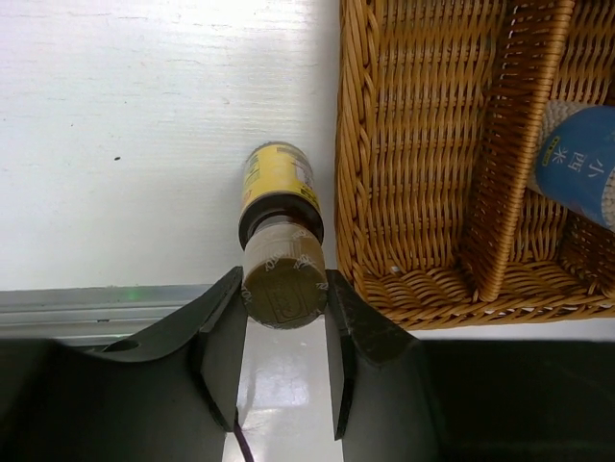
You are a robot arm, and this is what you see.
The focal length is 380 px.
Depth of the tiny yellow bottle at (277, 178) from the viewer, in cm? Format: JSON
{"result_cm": 17.3}
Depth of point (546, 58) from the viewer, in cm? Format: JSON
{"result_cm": 18.6}
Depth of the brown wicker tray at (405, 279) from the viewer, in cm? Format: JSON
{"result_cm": 28.2}
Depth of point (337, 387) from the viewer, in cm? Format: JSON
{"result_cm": 9.3}
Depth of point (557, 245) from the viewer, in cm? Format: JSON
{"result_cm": 29.1}
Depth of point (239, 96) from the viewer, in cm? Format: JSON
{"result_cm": 23.4}
